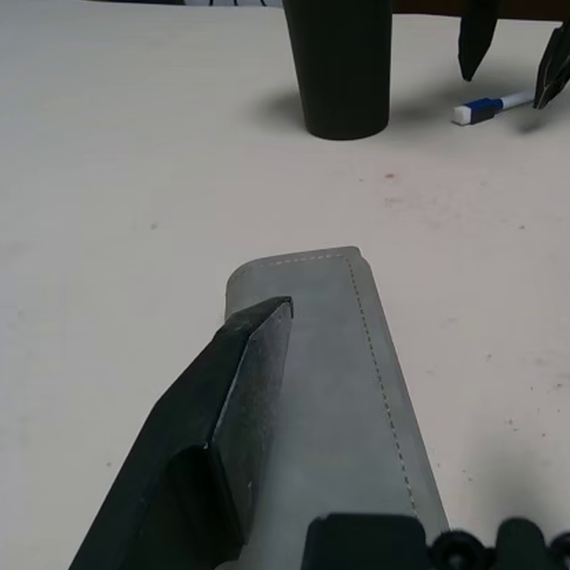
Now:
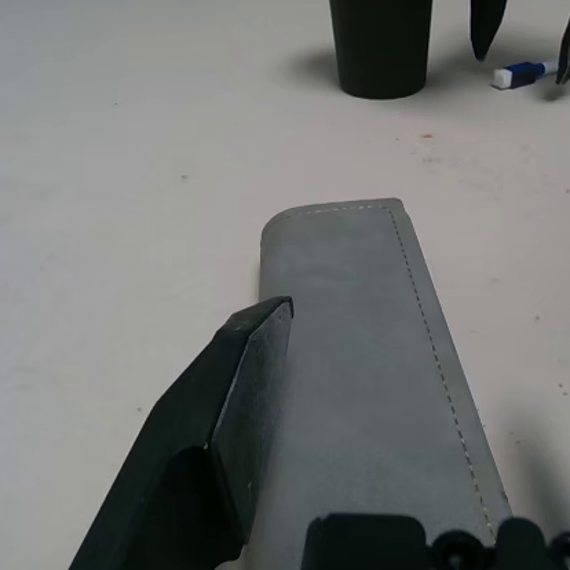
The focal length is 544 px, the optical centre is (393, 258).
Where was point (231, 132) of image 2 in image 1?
[200, 179]
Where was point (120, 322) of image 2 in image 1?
[90, 378]
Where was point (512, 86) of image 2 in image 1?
[472, 121]
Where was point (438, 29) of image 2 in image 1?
[399, 66]
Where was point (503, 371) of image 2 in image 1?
[457, 410]
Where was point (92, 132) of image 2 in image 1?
[63, 183]
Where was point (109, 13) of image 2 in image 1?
[80, 57]
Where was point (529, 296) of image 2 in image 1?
[483, 334]
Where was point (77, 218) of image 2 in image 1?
[48, 272]
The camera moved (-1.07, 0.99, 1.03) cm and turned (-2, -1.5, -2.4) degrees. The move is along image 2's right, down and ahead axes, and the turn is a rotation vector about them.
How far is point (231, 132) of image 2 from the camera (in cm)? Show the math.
Match in image 1: (200, 179)
Lens distortion: small
With the camera's turn undone = (200, 179) rotated by (2, 1.5, 2.4) degrees = (219, 153)
Shift in y = 153 - 132 = 21 px
Pixels from centre = 153 - 258 = -105 px
Depth = (focal length · move down - pixels from centre · move ahead) / shift = (544 · 0.99 - (-105) · 1.03) / 21 = (538.56 - (-108.15)) / 21 = 646.71 / 21 = 30.8 cm
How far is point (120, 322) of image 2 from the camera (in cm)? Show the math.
Match in image 1: (90, 378)
Lens distortion: small
With the camera's turn undone = (90, 378) rotated by (2, 1.5, 2.4) degrees = (106, 345)
Shift in y = 345 - 322 = 23 px
Pixels from centre = 345 - 258 = 87 px
Depth = (focal length · move down - pixels from centre · move ahead) / shift = (544 · 0.99 - 87 · 1.03) / 23 = (538.56 - 89.61) / 23 = 448.95 / 23 = 19.5 cm
